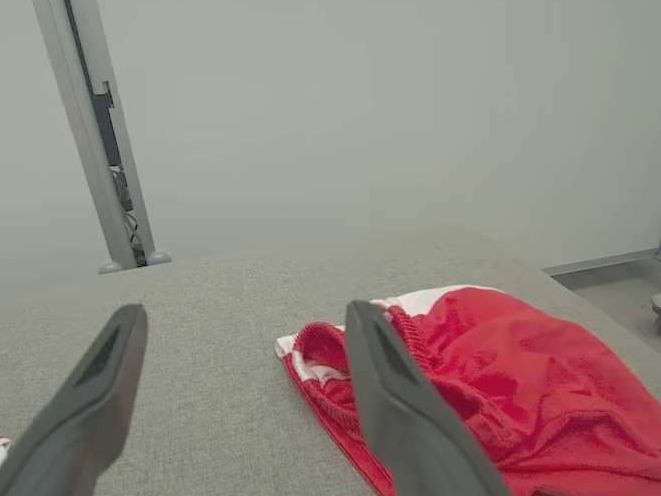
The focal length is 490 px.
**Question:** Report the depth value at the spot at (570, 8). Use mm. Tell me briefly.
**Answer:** The spot at (570, 8) sits 775mm from the camera.

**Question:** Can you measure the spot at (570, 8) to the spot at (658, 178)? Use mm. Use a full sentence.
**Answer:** The segment joining the spot at (570, 8) and the spot at (658, 178) has a length of 371mm.

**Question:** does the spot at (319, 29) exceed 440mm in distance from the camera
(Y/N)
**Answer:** Y

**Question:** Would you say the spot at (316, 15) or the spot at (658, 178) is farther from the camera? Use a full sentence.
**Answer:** Between the spot at (658, 178) and the spot at (316, 15), the one that lies farther from the camera is the spot at (658, 178).

